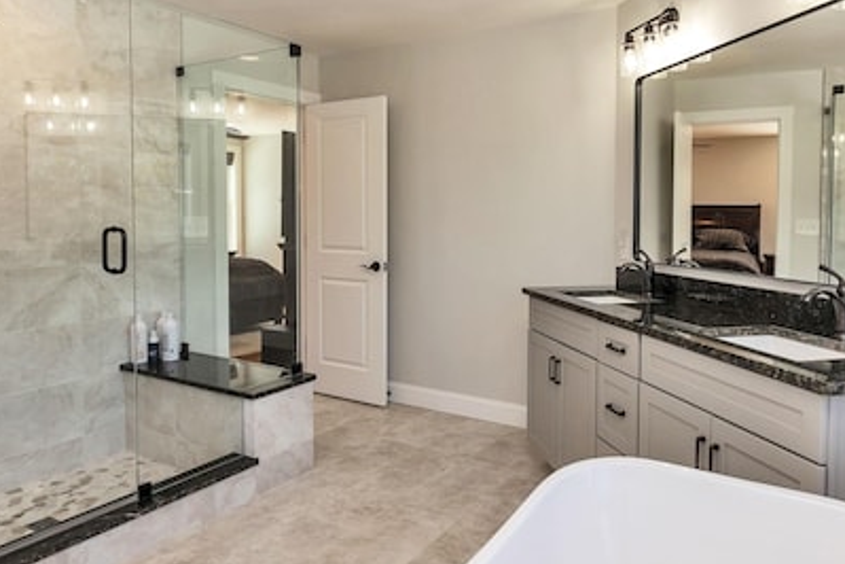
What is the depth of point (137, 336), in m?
3.213
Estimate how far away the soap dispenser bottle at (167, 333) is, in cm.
331.1
